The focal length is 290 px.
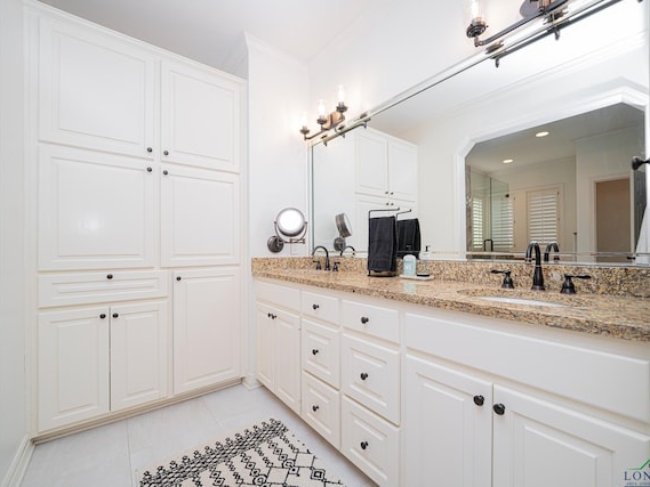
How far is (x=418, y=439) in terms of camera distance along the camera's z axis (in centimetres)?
102

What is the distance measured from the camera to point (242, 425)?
170cm

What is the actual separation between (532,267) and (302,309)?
115 centimetres

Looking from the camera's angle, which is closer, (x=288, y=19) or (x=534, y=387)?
(x=534, y=387)

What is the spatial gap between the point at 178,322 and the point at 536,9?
253 centimetres

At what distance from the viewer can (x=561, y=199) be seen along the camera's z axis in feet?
3.87

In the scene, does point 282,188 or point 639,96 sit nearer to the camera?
point 639,96

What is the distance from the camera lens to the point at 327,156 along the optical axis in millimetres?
2407

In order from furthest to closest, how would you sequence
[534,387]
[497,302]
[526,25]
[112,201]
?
[112,201], [526,25], [497,302], [534,387]

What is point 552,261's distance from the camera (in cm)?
121

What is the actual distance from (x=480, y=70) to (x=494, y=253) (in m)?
0.92

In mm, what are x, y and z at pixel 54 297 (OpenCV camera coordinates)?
(-1462, 291, 1601)

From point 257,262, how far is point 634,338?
199cm

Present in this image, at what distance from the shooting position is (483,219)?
4.67 feet

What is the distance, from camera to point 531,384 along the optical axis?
2.43ft

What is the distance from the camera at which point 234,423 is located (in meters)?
1.73

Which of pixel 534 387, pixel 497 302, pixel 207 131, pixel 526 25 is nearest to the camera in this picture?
pixel 534 387

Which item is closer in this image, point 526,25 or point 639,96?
point 639,96

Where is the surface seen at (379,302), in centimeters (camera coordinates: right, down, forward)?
(23, 24, 116)

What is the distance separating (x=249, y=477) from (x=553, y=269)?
163 centimetres

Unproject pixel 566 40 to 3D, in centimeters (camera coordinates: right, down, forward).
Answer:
(99, -83, 113)

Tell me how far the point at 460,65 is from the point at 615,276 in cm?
121

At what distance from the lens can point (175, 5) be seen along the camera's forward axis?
1.98 metres
